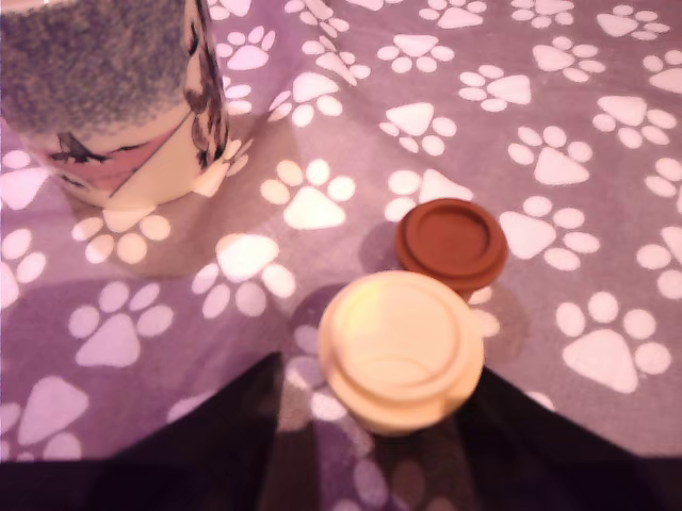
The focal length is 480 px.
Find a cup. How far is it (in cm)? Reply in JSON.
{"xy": [401, 341], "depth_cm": 10.4}
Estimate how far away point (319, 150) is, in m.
0.183
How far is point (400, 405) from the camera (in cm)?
9.7
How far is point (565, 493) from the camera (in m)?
0.069
